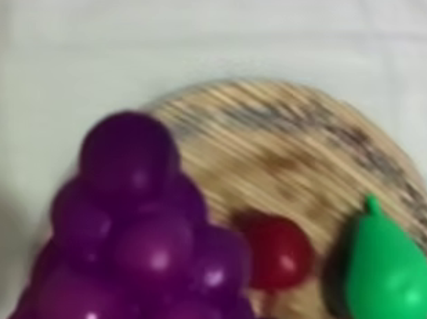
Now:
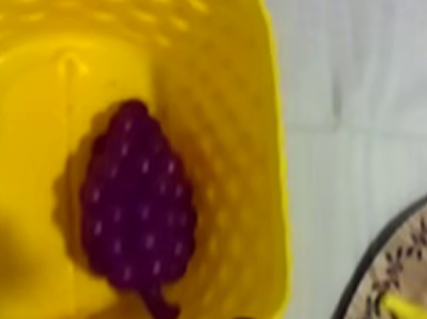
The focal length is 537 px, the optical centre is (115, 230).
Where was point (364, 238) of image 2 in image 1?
[49, 178]
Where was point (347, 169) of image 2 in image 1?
[17, 100]
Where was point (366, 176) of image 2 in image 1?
[45, 103]
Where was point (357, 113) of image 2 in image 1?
[28, 33]
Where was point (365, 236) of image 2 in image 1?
[51, 176]
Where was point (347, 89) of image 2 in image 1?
[14, 7]
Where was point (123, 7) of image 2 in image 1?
out of view
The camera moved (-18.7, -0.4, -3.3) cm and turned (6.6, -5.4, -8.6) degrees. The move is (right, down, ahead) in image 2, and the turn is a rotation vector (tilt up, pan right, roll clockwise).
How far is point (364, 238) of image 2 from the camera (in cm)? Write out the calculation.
Same point in image 1: (49, 178)
Lens distortion: too large to triangulate
Depth ≈ 35.9 cm
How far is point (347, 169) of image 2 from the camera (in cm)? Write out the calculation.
Same point in image 1: (17, 100)
Lens distortion: too large to triangulate
Depth ≈ 36.0 cm
